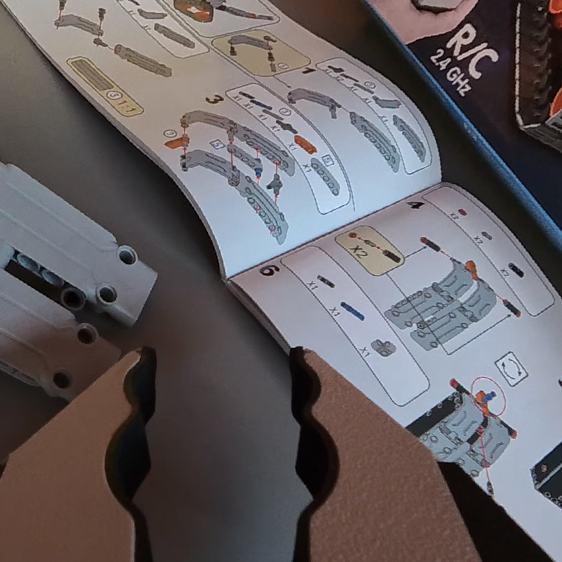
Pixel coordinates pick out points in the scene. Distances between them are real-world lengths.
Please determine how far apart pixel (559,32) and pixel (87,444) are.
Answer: 221 millimetres
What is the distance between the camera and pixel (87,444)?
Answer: 89 millimetres
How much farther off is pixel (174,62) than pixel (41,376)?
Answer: 111 millimetres
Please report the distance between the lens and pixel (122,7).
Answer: 270 millimetres
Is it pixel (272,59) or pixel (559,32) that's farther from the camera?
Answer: pixel (272,59)
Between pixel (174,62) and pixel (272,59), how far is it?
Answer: 45 millimetres
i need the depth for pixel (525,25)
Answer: 233 millimetres
